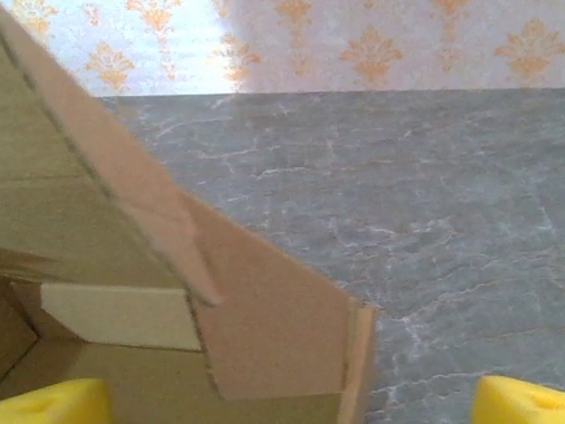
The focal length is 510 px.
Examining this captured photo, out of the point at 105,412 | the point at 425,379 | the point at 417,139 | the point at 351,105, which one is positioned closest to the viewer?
the point at 105,412

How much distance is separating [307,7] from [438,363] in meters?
0.355

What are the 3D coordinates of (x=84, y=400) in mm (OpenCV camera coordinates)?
(-33, 31, 85)

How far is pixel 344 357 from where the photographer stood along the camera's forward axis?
179 mm

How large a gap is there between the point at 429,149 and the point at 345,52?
0.148 m

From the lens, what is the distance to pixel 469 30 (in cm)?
45.6

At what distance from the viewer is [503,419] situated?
0.268 ft

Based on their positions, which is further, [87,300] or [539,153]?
[539,153]

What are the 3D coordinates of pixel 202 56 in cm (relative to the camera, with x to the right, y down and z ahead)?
(-8.3, -16.3, 52.9)

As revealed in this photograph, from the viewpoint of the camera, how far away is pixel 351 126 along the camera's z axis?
45.3cm

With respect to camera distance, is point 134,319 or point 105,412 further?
point 134,319

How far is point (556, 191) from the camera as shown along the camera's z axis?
13.56 inches

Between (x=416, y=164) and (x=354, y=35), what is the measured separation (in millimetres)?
162

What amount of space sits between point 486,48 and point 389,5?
0.098m

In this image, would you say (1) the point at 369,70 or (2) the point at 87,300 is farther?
(1) the point at 369,70

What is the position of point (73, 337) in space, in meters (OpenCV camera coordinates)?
(-0.115, 0.069, 0.279)

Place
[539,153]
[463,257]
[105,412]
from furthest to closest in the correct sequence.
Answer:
[539,153], [463,257], [105,412]

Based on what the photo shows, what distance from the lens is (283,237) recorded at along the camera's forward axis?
341 millimetres

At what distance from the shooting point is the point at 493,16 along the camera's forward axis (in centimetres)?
44.4

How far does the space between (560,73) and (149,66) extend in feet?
1.351

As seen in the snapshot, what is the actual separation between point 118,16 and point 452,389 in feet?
1.564

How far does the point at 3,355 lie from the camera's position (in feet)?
0.879

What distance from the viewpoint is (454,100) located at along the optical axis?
0.471 meters
